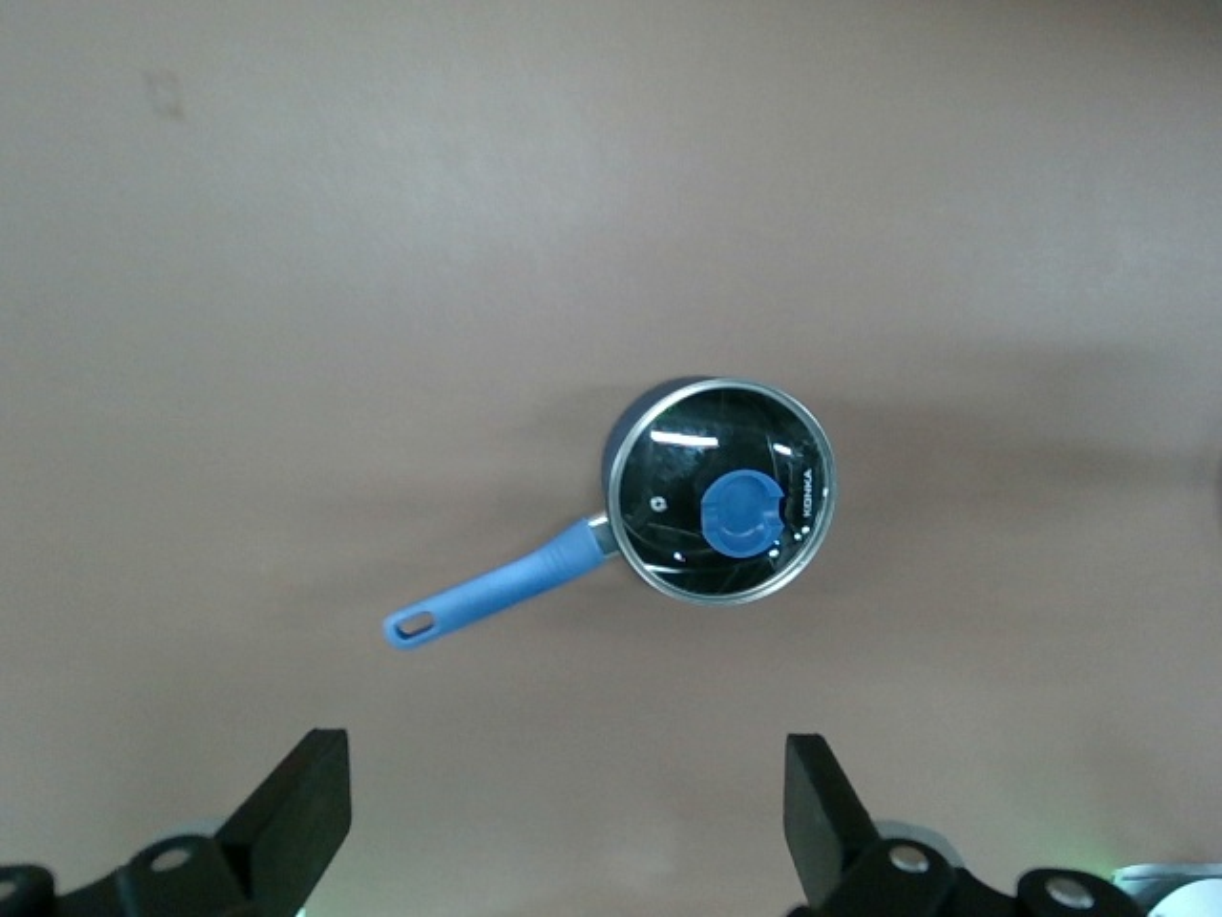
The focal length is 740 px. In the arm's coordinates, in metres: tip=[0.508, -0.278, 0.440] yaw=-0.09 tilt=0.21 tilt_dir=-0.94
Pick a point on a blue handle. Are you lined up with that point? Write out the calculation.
Blue handle: pixel (569, 554)
Spot straight below the gripper: (526, 412)
Gap right in the image ≈ 0.024 m
Gap up in the image ≈ -0.091 m
Image right, in the arm's axes = (cos(yaw), sin(yaw)) = (cos(-0.09), sin(-0.09)) = (0.996, -0.090)
Image up, in the arm's axes = (-sin(yaw), cos(yaw)) = (0.090, 0.996)
Move = gap right × image right + gap up × image up = 0.024 × (0.996, -0.090) + (-0.091) × (0.090, 0.996) = (0.016, -0.093) m
New position = tip + move = (0.508, -0.278) + (0.016, -0.093) = (0.524, -0.371) m
Distance to move = √(0.016² + (-0.093)²) = 0.094 m
Lined up (within 0.02 m)? 0.094 ≥ 0.02, so no
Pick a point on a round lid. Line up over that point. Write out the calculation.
Round lid: pixel (722, 472)
Spot straight below the gripper: (526, 412)
Gap right in the image ≈ 0.137 m
Gap up in the image ≈ -0.036 m
Image right, in the arm's axes = (cos(yaw), sin(yaw)) = (cos(-0.09), sin(-0.09)) = (0.996, -0.090)
Image up, in the arm's axes = (-sin(yaw), cos(yaw)) = (0.090, 0.996)
Move = gap right × image right + gap up × image up = 0.137 × (0.996, -0.090) + (-0.036) × (0.090, 0.996) = (0.133, -0.048) m
New position = tip + move = (0.508, -0.278) + (0.133, -0.048) = (0.641, -0.326) m
Distance to move = √(0.133² + (-0.048)²) = 0.141 m
Lined up before the move (within 0.02 m)? 0.141 ≥ 0.02, so no
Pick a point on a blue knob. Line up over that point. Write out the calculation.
Blue knob: pixel (739, 507)
Spot straight below the gripper: (526, 412)
Gap right in the image ≈ 0.138 m
Gap up in the image ≈ -0.050 m
Image right, in the arm's axes = (cos(yaw), sin(yaw)) = (cos(-0.09), sin(-0.09)) = (0.996, -0.090)
Image up, in the arm's axes = (-sin(yaw), cos(yaw)) = (0.090, 0.996)
Move = gap right × image right + gap up × image up = 0.138 × (0.996, -0.090) + (-0.050) × (0.090, 0.996) = (0.133, -0.062) m
New position = tip + move = (0.508, -0.278) + (0.133, -0.062) = (0.641, -0.340) m
Distance to move = √(0.133² + (-0.062)²) = 0.147 m
Lined up before the move (within 0.02 m)? 0.147 ≥ 0.02, so no
